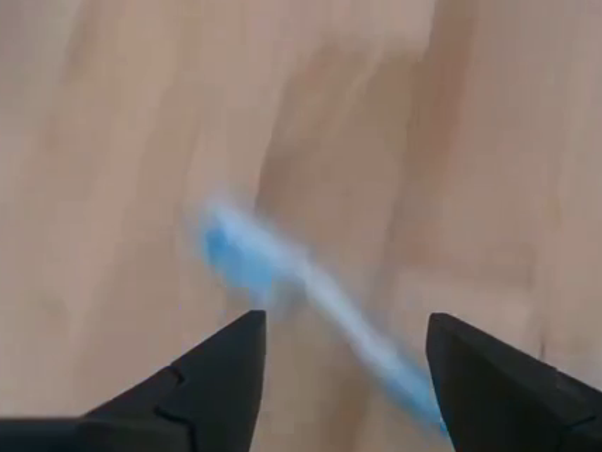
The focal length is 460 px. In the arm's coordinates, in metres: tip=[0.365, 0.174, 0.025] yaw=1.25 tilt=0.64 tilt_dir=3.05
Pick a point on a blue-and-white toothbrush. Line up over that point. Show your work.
Blue-and-white toothbrush: pixel (265, 266)
Spot straight below the gripper: (364, 338)
Error right in the picture ≈ -0.029 m
Error up in the picture ≈ 0.022 m
Picture right, in the arm's axes = (cos(yaw), sin(yaw)) = (cos(1.25), sin(1.25)) = (0.315, 0.949)
Picture up, in the arm's axes = (-sin(yaw), cos(yaw)) = (-0.949, 0.315)
Move = error right × picture right + error up × picture up = -0.029 × (0.315, 0.949) + 0.022 × (-0.949, 0.315) = (-0.030, -0.021) m
Target = tip + move = (0.365, 0.174) + (-0.030, -0.021) = (0.335, 0.153) m
Distance to move = √((-0.030)² + (-0.021)²) = 0.037 m
Lined up already (within 0.02 m)? 0.037 ≥ 0.02, so no
